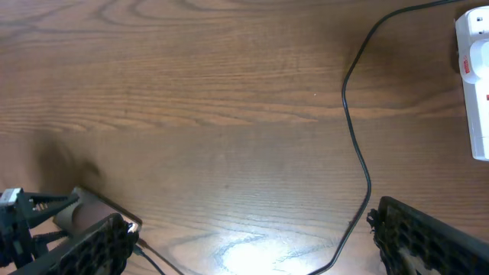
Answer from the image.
### Up or down in my own frame, to aim at the white adapter seen at (472, 22)?
1. down
2. up
2. up

### fingertips to the white adapter seen at (472, 22), forward component along the gripper's pointing direction only?
1. 29.3 centimetres
2. 14.9 centimetres
1. 29.3 centimetres

### In which lateral direction, left or right, does the white adapter seen at (472, 22) sit relative to the gripper?
1. right
2. left
1. right

